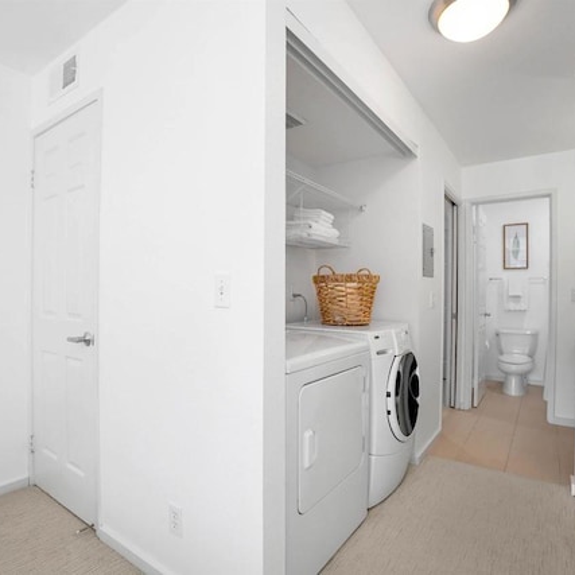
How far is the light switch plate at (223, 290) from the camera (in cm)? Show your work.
Opposite edges: (222, 272), (222, 308)
Real span ≈ 12.3 cm
Span in pixels = 308 - 272 = 36 px
Focal length ≈ 380 px
Depth = focal length * real span / span in pixels = 380 * 12.3 / 36 = 129.8 cm
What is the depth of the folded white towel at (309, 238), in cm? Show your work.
Opposite edges: (286, 236), (339, 241)
Real span ≈ 30.6 cm
Span in pixels = sqrt((339 - 286)^2 + (241 - 236)^2) = 53 px
Depth = focal length * real span / span in pixels = 380 * 30.6 / 53 = 219.4 cm
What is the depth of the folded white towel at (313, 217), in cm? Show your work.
Opposite edges: (293, 212), (334, 218)
Real span ≈ 24.6 cm
Span in pixels = sqrt((334 - 293)^2 + (218 - 212)^2) = 41 px
Depth = focal length * real span / span in pixels = 380 * 24.6 / 41 = 228.0 cm
